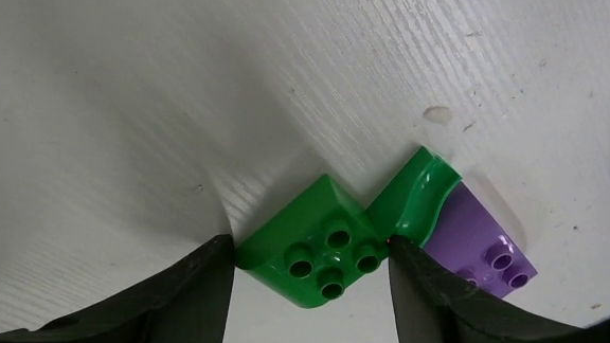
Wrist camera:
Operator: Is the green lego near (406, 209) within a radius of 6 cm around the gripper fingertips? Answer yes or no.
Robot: Yes.
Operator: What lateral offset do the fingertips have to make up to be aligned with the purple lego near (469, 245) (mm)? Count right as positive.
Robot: +58
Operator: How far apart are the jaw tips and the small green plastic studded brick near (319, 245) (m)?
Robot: 0.015
